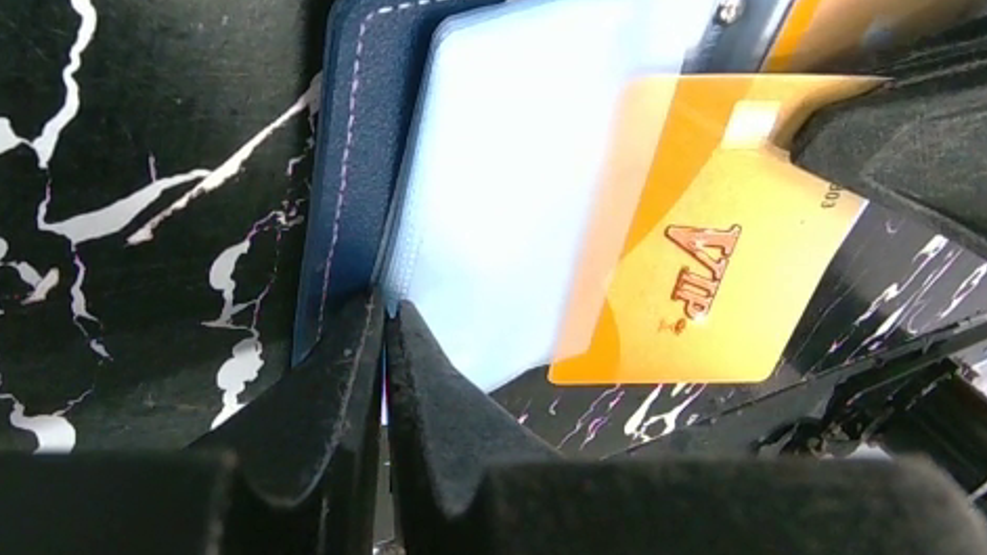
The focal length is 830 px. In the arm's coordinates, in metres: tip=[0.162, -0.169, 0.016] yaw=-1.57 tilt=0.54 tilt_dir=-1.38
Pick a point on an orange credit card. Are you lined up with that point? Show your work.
Orange credit card: pixel (703, 267)
Going straight down, the gripper lands at: (370, 294)
Offset right in the picture ≈ 0.068 m
Offset up in the picture ≈ -0.013 m (measured parallel to the ground, though from here the point appears above the landing spot)
Picture right, in the arm's axes = (cos(yaw), sin(yaw)) = (cos(-1.57), sin(-1.57)) = (0.001, -1.000)
Picture up, in the arm's axes = (-sin(yaw), cos(yaw)) = (1.000, 0.001)
Move = offset right × picture right + offset up × picture up = 0.068 × (0.001, -1.000) + (-0.013) × (1.000, 0.001) = (-0.013, -0.068) m
New position = tip + move = (0.162, -0.169) + (-0.013, -0.068) = (0.149, -0.237) m
Length of the move = √((-0.013)² + (-0.068)²) = 0.069 m
Lined up (within 0.02 m)? 0.069 ≥ 0.02, so no
